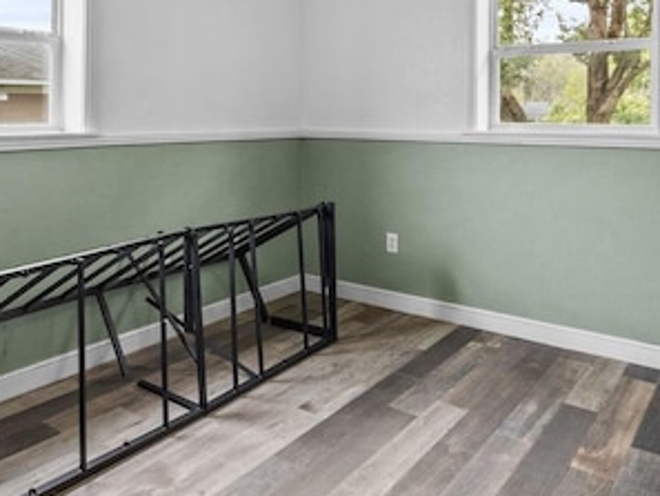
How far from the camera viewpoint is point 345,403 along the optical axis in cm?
279

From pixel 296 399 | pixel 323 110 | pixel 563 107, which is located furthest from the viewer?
pixel 323 110

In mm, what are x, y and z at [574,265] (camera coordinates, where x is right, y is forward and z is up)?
(1266, 3340, -67)

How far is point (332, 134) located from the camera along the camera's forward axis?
13.5ft

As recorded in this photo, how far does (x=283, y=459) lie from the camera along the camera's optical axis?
2373 mm

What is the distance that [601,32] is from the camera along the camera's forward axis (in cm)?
315

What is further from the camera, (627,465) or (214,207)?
(214,207)

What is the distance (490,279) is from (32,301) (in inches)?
93.0

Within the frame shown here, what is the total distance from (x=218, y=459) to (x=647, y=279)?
219 cm

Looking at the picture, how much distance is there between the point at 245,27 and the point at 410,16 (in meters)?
1.02

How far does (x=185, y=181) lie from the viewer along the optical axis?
346cm

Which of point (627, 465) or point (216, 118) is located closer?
point (627, 465)

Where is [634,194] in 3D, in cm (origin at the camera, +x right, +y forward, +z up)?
(150, 312, 28)

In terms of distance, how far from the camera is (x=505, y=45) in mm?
3443

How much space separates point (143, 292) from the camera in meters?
3.36

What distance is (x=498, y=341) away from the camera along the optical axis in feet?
11.5

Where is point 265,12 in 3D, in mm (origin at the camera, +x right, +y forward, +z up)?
(-419, 3828, 1531)

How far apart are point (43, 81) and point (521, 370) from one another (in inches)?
105

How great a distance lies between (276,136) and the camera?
13.3 ft

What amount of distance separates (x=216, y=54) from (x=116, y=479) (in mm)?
2312

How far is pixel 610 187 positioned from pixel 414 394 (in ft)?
4.69

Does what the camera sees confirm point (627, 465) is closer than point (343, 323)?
Yes

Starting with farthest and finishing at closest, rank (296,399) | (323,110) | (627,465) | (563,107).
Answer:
(323,110) > (563,107) > (296,399) > (627,465)
